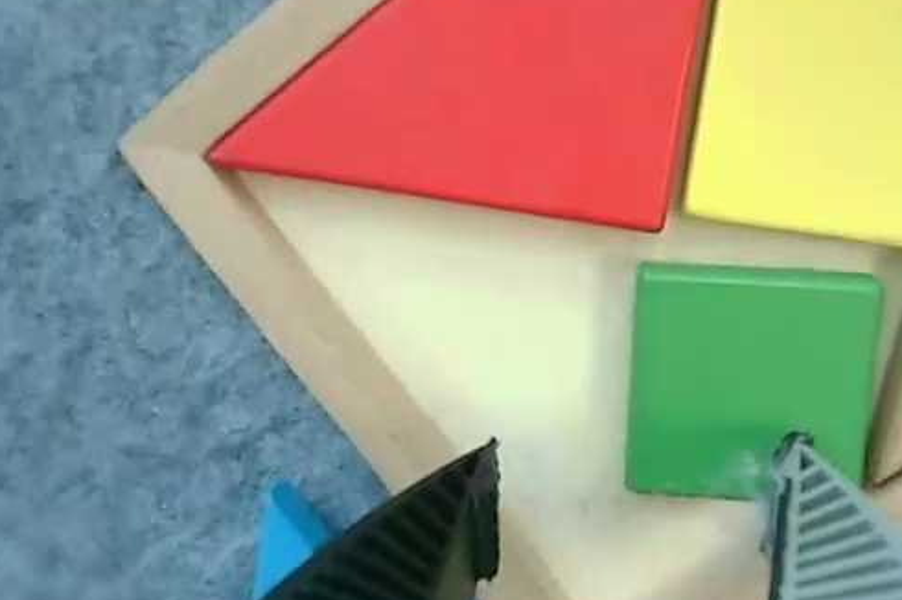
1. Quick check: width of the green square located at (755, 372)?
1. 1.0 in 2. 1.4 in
2.
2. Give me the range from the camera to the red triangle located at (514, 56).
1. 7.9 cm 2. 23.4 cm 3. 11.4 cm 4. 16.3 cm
3.
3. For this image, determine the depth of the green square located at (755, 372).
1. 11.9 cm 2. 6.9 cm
1.
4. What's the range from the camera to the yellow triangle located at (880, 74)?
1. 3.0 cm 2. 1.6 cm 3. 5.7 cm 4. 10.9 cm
4.
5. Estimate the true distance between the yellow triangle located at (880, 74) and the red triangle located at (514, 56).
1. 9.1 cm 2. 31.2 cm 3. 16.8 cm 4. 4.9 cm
4.
